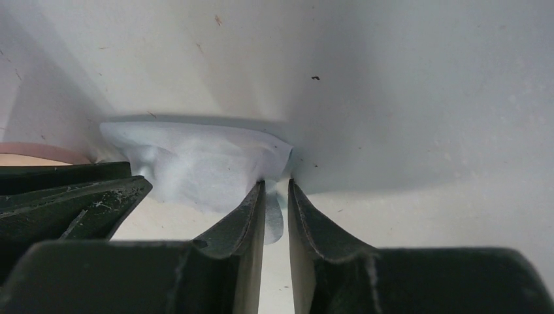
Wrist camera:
<question>Say the depth of the spot at <522, 131>. In cm, please.</question>
<answer>In camera coordinates, the spot at <522, 131> has a depth of 9.3 cm.</answer>
<question>Say the depth of the spot at <460, 244>. In cm, please.</question>
<answer>In camera coordinates, the spot at <460, 244> has a depth of 12.8 cm.</answer>
<question>Say the depth of the spot at <10, 122>. In cm, please.</question>
<answer>In camera coordinates, the spot at <10, 122> has a depth of 24.4 cm.</answer>
<question>Say the depth of the spot at <55, 94>. In cm, please.</question>
<answer>In camera coordinates, the spot at <55, 94> has a depth of 19.3 cm.</answer>
